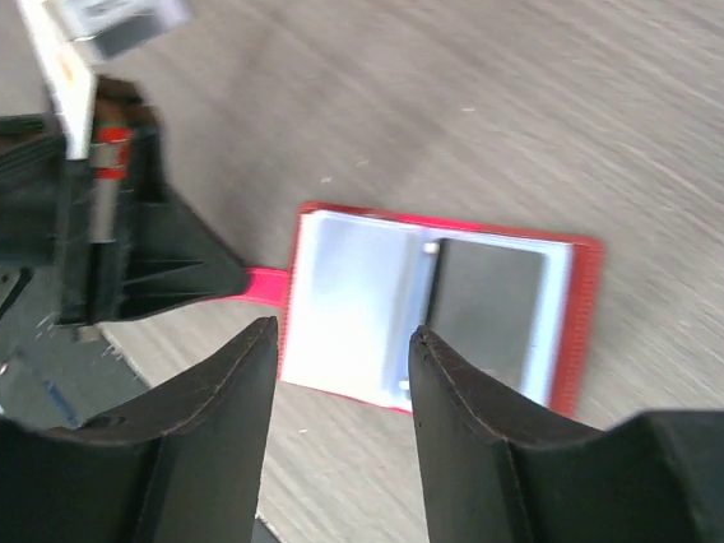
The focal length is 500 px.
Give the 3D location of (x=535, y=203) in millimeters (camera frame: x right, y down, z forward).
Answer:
(86, -34, 249)

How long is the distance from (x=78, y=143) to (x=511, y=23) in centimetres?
21.2

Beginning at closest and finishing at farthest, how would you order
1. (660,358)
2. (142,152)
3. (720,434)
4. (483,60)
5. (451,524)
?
(720,434) → (451,524) → (142,152) → (660,358) → (483,60)

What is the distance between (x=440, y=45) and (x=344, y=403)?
0.200 meters

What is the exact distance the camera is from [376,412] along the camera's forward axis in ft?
0.887

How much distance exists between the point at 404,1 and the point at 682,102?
14.9 centimetres

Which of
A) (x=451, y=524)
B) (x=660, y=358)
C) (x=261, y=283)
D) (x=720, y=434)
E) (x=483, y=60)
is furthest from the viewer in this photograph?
(x=261, y=283)

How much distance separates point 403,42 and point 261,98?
8.9 cm

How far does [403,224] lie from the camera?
0.870 feet

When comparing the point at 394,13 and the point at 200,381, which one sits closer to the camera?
the point at 200,381

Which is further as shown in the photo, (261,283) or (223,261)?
(261,283)

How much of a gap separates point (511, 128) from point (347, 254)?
10.7cm

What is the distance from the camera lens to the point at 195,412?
0.259ft

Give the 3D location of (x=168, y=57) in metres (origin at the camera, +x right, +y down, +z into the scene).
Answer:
(-0.125, -0.138, 0.318)

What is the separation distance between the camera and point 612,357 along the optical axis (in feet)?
0.777

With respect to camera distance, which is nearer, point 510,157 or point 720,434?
point 720,434

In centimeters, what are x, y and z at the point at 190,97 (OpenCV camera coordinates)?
(-10.8, -11.0, 31.2)

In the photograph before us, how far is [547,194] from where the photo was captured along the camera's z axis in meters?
0.248

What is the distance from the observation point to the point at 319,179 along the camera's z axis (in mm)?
284

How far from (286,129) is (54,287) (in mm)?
154

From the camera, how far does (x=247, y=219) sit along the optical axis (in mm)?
297

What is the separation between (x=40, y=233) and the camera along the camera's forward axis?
185 millimetres

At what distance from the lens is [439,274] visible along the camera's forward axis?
25.6 centimetres
